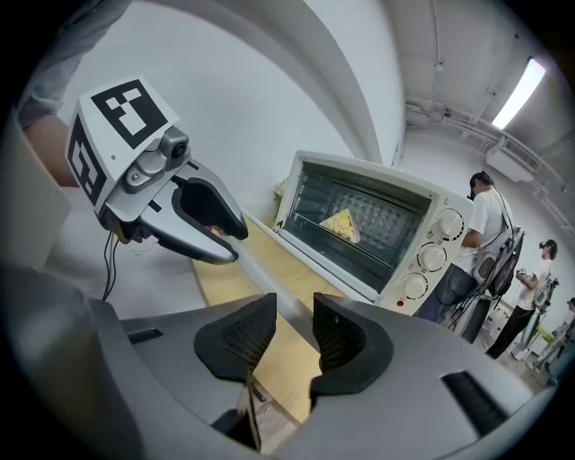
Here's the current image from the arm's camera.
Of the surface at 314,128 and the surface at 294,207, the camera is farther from the surface at 314,128.
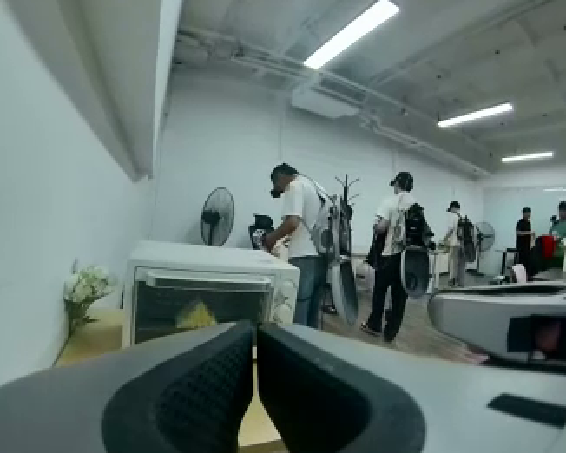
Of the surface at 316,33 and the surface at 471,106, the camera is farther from the surface at 471,106.
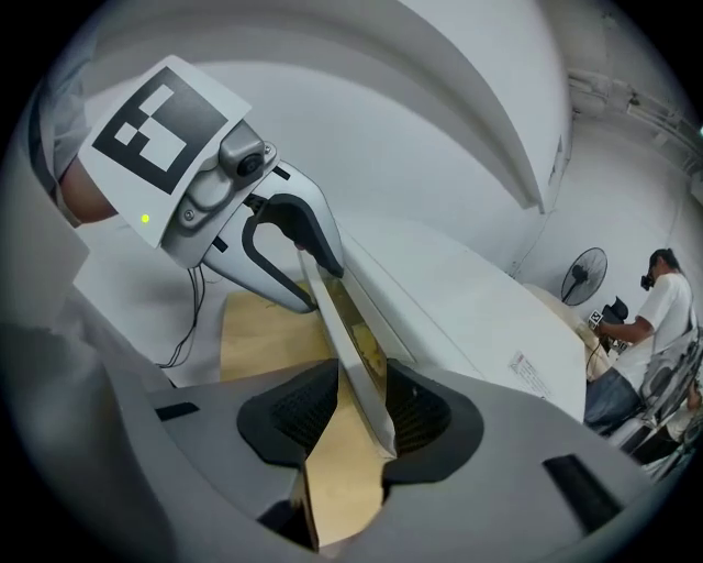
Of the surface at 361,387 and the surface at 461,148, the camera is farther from the surface at 461,148.
